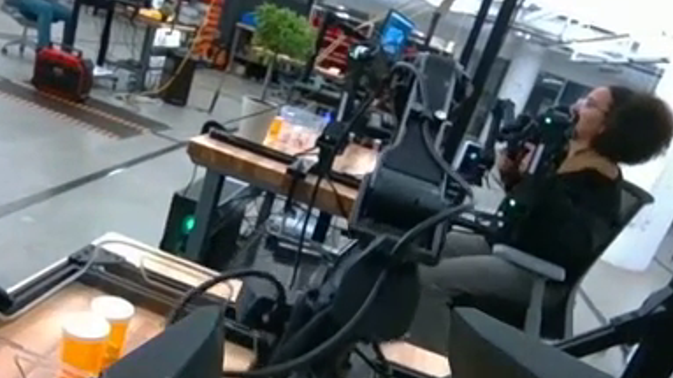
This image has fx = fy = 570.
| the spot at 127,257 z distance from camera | 0.83 m |
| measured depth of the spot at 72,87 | 5.12 m |
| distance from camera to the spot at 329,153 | 1.83 m |
